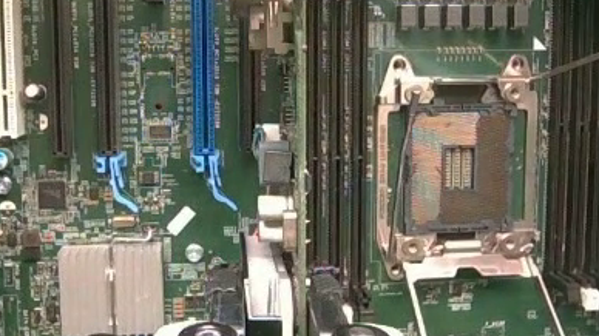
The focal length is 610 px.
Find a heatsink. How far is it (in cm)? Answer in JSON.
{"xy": [113, 290], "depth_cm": 26.3}
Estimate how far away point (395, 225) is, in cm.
27.7
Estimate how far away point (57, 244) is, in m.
0.266
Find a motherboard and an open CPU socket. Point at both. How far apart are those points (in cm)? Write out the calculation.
Motherboard: pixel (148, 105), depth ≈ 26.5 cm
Open CPU socket: pixel (464, 167), depth ≈ 27.8 cm
Offset in the image plane ≈ 14.5 cm
Depth offset = 27.8 − 26.5 = 1.3 cm
Distance = √(offset in the image plane² + depth offset²) = √(14.5² + 1.3²) = 14.6 cm
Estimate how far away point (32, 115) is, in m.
0.260
